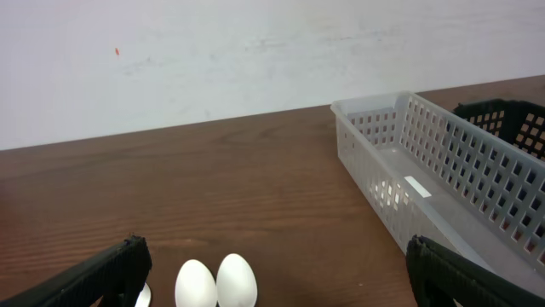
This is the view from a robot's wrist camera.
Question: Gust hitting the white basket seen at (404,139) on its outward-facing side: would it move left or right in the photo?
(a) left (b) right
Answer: a

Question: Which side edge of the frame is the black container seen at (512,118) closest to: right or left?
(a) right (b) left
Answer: a

